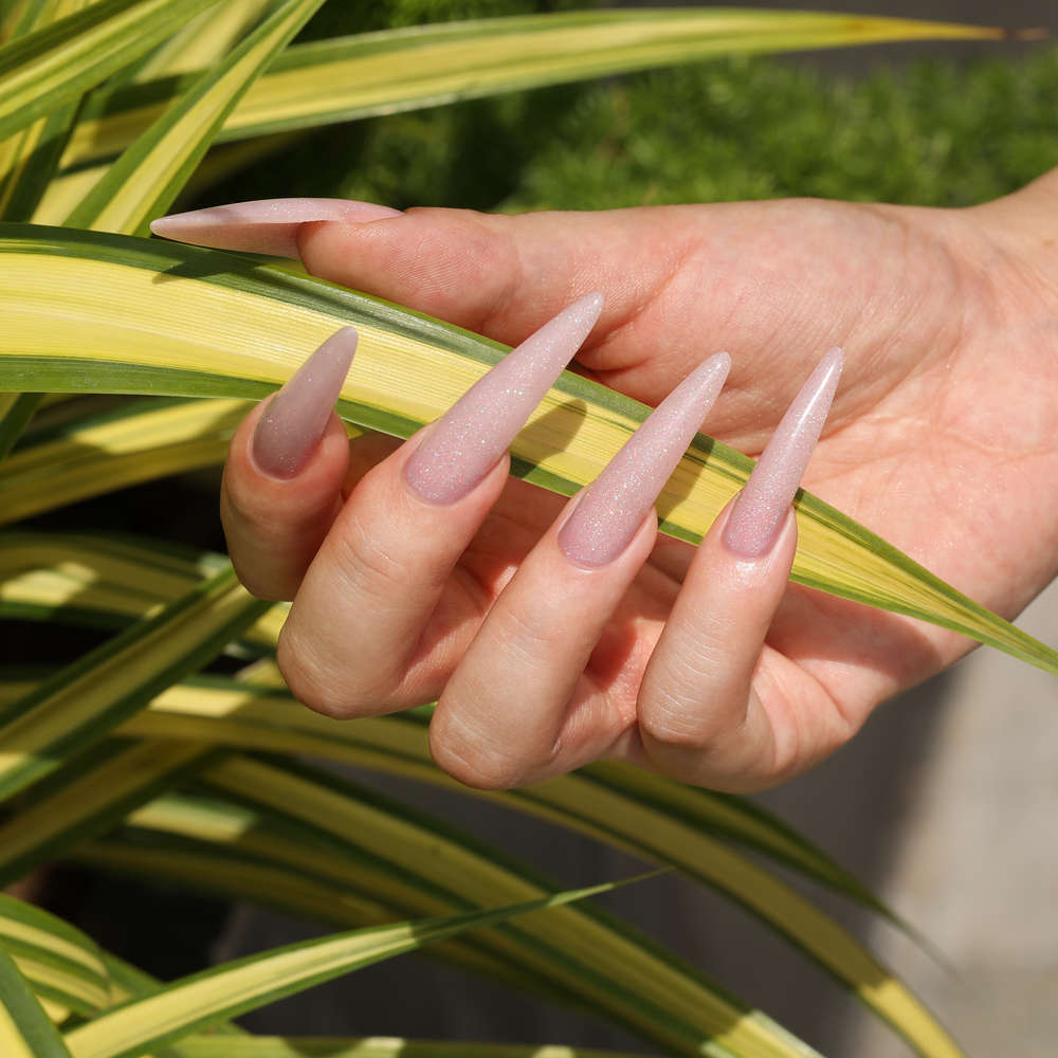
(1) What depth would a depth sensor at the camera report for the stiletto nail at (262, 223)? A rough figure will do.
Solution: About 9in from the camera.
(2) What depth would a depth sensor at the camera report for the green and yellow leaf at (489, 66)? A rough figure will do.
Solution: About 12in from the camera.
